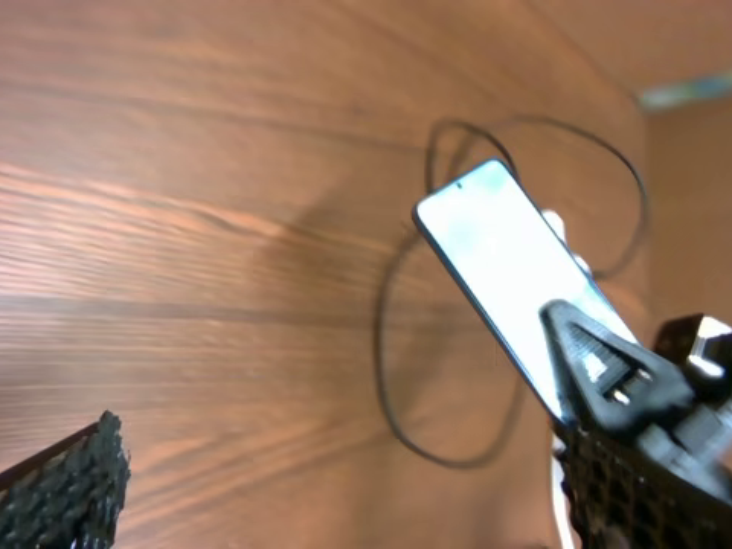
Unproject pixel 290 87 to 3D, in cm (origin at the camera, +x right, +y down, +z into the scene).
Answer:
(-6.2, -15.3, 40.4)

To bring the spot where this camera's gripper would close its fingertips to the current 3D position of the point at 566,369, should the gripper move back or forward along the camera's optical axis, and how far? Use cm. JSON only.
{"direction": "forward", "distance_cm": 19.8}

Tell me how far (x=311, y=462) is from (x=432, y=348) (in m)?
0.178

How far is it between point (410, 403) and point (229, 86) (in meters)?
0.332

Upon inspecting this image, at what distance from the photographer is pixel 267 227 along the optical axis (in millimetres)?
385

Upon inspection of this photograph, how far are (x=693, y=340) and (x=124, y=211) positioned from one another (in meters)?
0.374

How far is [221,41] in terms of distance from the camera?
36.3 cm

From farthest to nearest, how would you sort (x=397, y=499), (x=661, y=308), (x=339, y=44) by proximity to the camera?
1. (x=661, y=308)
2. (x=397, y=499)
3. (x=339, y=44)

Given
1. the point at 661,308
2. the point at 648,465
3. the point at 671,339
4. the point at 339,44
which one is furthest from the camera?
the point at 661,308

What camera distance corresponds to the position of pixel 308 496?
0.404 meters

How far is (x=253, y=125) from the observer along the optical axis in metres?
0.380

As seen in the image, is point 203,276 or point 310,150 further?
point 310,150

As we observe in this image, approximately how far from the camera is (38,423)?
0.275m

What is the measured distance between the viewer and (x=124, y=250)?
31.0cm

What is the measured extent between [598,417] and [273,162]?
0.939ft

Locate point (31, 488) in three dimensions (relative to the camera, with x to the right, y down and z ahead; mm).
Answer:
(-47, 30, 67)

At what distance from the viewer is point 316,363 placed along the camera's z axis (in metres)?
0.413

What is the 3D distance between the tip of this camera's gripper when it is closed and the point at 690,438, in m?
0.247

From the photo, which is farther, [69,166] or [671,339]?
[671,339]

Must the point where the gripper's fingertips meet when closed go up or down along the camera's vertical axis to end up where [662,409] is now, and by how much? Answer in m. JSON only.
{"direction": "down", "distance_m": 0.041}

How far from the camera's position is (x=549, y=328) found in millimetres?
301

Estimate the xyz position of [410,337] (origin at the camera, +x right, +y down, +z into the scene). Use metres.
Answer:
(0.044, 0.063, 0.497)

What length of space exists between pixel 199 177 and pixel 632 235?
853 mm

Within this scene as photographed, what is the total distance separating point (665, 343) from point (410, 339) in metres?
0.223

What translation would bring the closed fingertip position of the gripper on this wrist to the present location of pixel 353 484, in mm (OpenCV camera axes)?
(-8, 152, 342)

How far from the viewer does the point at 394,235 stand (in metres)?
0.484

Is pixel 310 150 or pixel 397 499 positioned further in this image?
pixel 397 499
